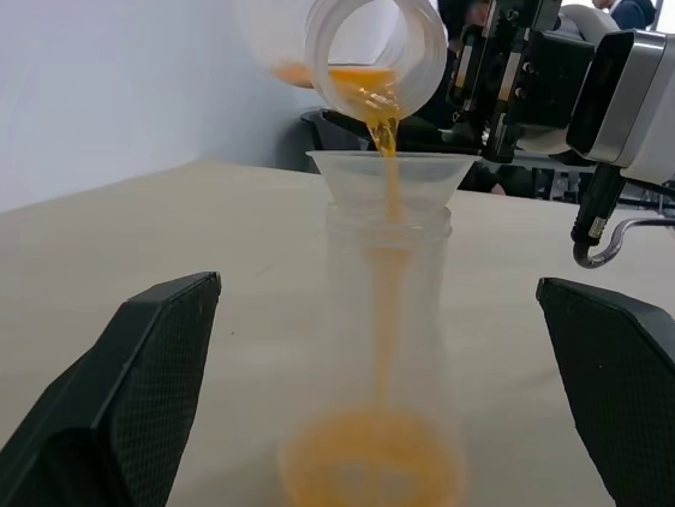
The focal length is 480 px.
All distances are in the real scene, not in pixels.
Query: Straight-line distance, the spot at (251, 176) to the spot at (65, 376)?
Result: The distance of the spot at (251, 176) from the spot at (65, 376) is about 814 millimetres.
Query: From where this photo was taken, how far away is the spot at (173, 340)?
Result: Measured from the camera, the spot at (173, 340) is 75 millimetres away.
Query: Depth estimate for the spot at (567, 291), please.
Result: The distance between the lens and the spot at (567, 291) is 92 millimetres.
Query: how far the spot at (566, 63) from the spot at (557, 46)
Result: The real-world distance between the spot at (566, 63) and the spot at (557, 46) is approximately 7 millimetres.
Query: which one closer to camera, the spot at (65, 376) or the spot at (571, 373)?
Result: Depth-wise, of the spot at (65, 376) and the spot at (571, 373), the nearer is the spot at (65, 376).
